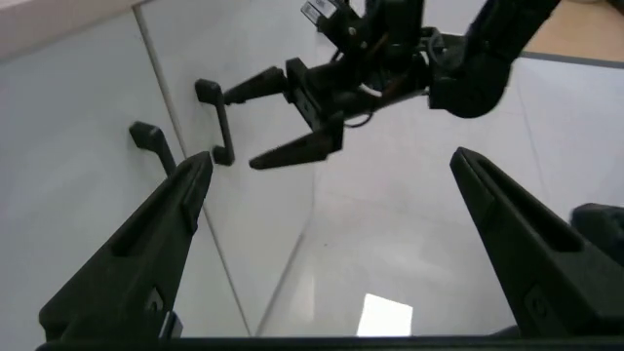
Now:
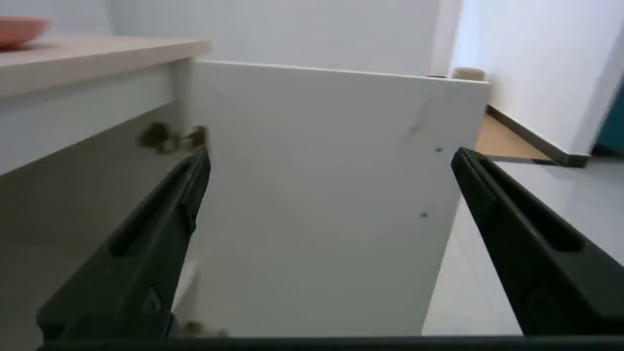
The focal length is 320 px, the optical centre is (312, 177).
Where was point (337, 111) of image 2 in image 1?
out of view
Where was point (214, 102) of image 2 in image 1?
out of view
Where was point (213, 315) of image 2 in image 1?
[304, 165]
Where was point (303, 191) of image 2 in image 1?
hidden
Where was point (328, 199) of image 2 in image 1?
hidden
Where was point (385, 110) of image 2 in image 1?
out of view
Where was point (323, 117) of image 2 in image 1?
out of view
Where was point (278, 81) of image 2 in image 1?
out of view
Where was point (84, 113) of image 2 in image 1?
out of view
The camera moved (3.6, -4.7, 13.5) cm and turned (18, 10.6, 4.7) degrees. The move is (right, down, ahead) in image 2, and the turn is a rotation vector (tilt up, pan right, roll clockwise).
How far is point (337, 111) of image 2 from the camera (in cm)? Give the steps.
Same point in image 1: out of view, so can't triangulate
Depth ~ 43.9 cm
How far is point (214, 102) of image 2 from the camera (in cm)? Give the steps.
Same point in image 1: out of view, so can't triangulate
Depth ~ 45.8 cm
